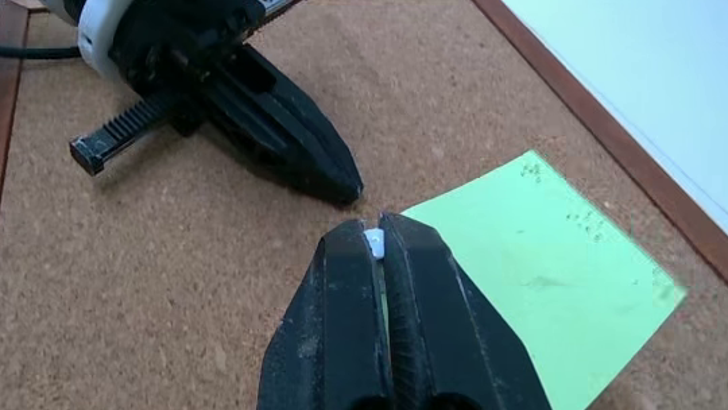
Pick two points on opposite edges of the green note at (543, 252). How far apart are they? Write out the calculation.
True size ≈ 8.1 cm
Opposite edges: (487, 174), (626, 365)
Size in pixels = √((626 − 487)² + (365 − 174)²) = 236 px
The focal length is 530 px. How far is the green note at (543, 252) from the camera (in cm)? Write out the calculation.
Distance from the camera = focal length × true size / size in pixels = 530 × 8.1 / 236 = 18.2 cm
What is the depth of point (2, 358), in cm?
15.2
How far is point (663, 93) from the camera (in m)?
0.309
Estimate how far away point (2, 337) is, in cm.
15.6
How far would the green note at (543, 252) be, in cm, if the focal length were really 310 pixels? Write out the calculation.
Distance from the camera = focal length × true size / size in pixels = 310 × 8.1 / 236 = 10.6 cm
